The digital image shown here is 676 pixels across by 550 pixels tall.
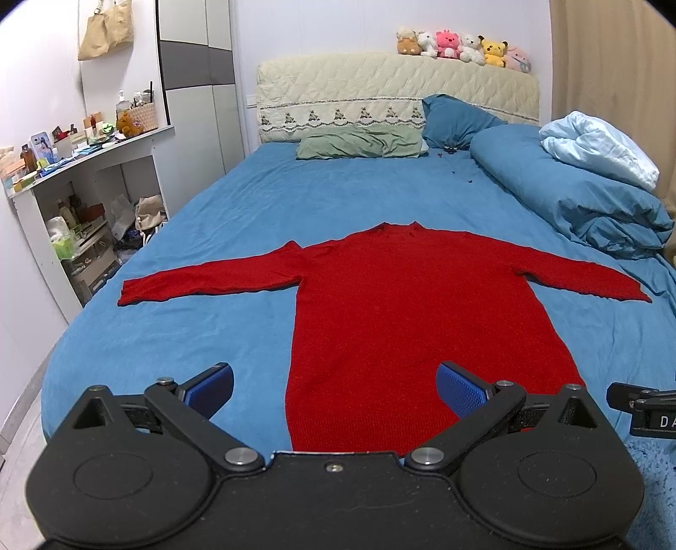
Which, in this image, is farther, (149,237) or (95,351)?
(149,237)

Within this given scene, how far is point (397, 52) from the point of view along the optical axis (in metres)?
1.498

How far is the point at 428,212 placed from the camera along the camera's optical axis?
85.1 cm

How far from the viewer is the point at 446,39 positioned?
138.9cm

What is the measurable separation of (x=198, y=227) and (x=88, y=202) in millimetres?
741

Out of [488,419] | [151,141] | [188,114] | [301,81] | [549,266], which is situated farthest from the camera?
[301,81]

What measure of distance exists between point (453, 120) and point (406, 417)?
1.699 m

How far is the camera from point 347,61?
4.963 ft

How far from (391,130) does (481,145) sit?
46.3cm

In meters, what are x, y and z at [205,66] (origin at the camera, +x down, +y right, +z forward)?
(-1.213, -0.688, 1.252)

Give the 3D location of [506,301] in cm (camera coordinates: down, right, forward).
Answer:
(1.3, 31.1, 51.3)

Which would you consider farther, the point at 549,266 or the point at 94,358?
the point at 549,266

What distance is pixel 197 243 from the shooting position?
75.8cm

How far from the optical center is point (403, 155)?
140.6 centimetres

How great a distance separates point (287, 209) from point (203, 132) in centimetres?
85.7

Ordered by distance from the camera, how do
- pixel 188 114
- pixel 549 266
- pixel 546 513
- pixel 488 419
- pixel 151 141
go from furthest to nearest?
pixel 188 114, pixel 151 141, pixel 549 266, pixel 488 419, pixel 546 513

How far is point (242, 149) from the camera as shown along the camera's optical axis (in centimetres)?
180.3

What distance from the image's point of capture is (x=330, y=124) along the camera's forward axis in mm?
1676

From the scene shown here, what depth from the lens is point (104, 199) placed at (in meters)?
1.055

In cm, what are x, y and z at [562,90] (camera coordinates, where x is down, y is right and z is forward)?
(-104.5, 116.8, 104.3)

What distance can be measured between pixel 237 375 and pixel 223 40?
1989 mm

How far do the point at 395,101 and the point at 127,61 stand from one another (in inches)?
58.48

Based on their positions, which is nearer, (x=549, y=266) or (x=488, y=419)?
(x=488, y=419)
